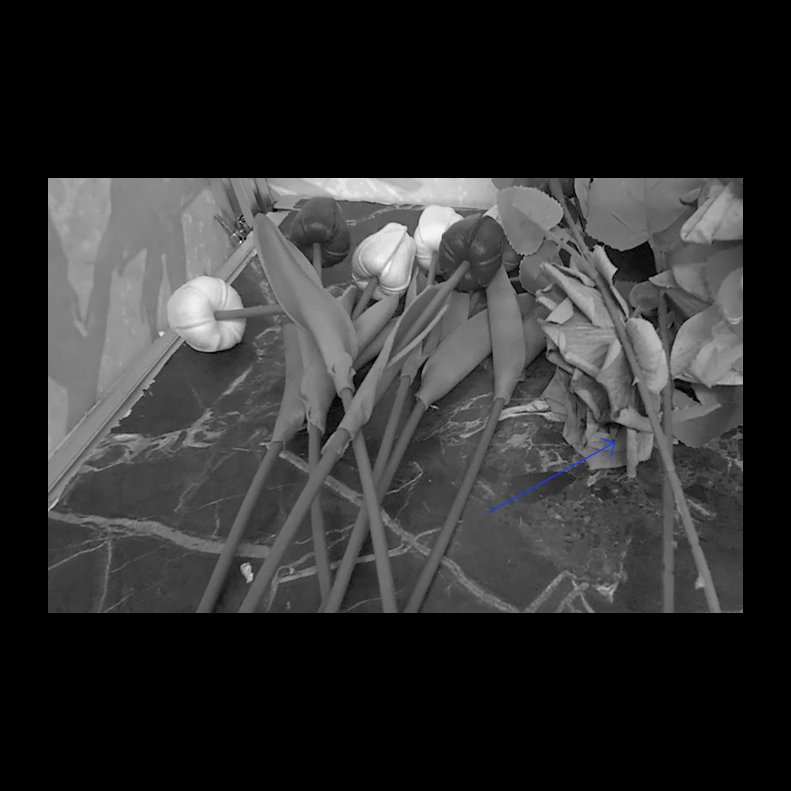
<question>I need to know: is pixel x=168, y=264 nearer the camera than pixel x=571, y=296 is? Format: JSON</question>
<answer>{"answer": false}</answer>
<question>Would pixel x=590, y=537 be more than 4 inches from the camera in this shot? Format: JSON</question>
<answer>{"answer": true}</answer>
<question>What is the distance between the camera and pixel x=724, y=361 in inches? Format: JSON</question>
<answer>{"answer_in": 7.2}</answer>
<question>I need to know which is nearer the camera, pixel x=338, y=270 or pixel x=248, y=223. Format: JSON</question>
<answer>{"answer": "pixel x=338, y=270"}</answer>
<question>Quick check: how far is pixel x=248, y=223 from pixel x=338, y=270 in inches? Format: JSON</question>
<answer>{"answer_in": 6.3}</answer>
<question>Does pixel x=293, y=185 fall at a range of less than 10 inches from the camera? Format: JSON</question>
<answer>{"answer": false}</answer>
